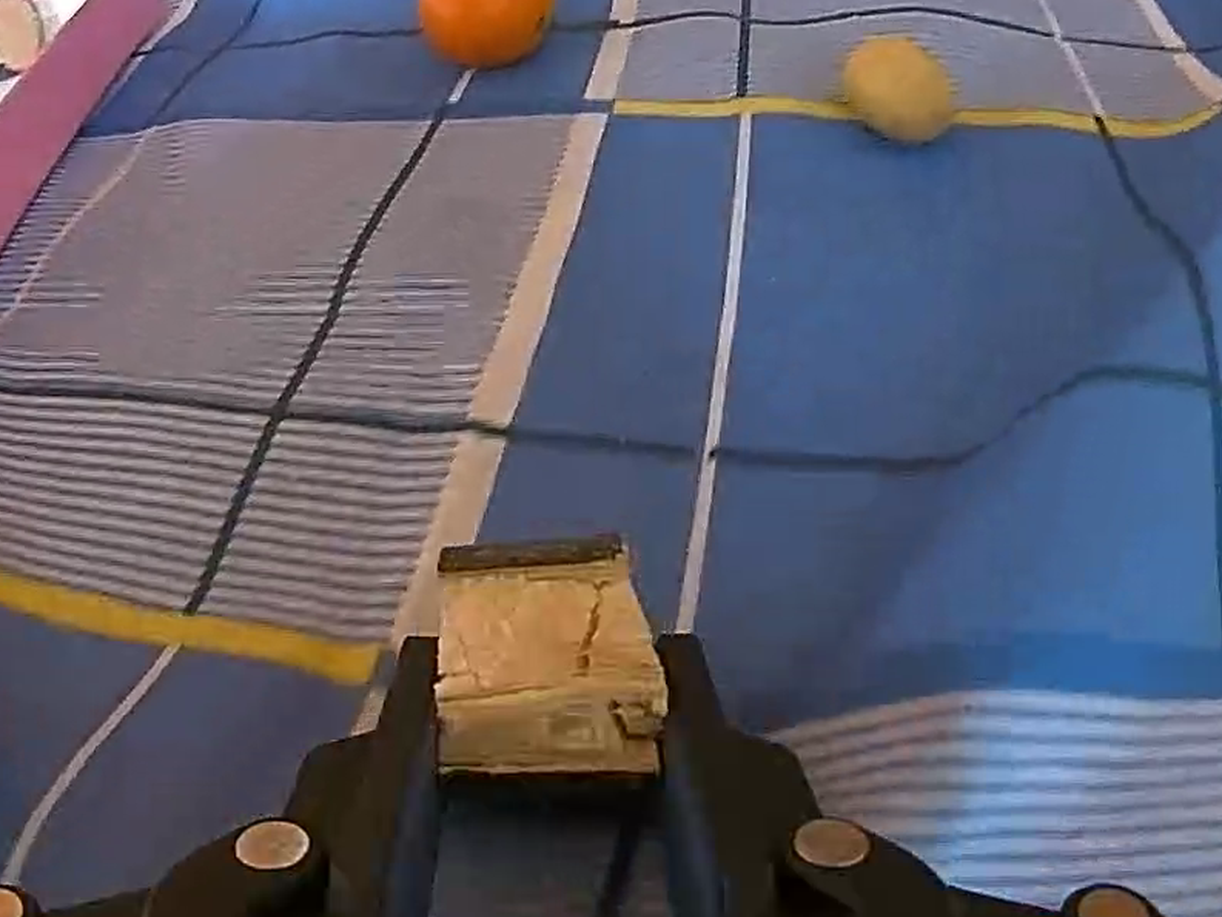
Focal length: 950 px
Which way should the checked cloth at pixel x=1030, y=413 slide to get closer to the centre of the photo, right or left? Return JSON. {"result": "left"}
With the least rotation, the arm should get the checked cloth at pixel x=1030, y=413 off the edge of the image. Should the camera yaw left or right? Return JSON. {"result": "left"}
